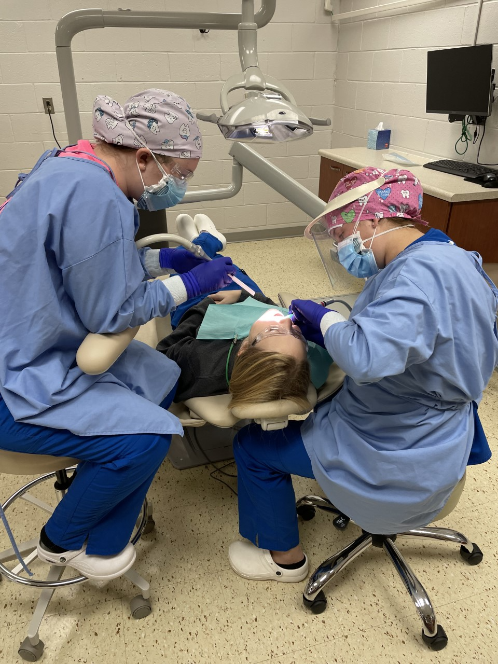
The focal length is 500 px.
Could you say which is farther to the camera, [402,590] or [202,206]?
[202,206]

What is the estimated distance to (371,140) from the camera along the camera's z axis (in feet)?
12.6

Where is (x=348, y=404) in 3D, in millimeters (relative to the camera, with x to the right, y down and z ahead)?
(276, 201, 1377)

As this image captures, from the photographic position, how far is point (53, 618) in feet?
4.88

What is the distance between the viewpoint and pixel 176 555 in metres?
1.69

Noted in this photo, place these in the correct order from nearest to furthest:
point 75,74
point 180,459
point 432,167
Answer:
point 180,459 → point 432,167 → point 75,74

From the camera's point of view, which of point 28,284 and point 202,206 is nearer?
point 28,284

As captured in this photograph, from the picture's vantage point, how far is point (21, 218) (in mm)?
1068

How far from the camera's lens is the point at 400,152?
3686mm

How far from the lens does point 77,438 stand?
1.21 meters

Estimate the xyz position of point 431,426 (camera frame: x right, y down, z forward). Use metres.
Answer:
(0.45, 0.23, 1.22)

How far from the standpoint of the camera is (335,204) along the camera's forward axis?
1285 millimetres

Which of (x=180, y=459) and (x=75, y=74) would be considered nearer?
(x=180, y=459)

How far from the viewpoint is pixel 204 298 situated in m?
1.98

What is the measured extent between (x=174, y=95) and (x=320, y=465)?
107cm

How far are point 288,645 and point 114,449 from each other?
2.53ft

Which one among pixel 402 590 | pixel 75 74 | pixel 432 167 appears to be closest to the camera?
pixel 402 590

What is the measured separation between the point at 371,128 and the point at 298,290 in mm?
1548

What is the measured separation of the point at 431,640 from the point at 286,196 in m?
1.38

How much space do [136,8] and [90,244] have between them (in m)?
3.42

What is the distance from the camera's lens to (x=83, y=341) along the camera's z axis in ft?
3.96

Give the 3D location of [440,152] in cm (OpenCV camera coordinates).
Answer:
(129, -121, 334)

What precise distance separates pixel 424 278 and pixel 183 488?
1328mm
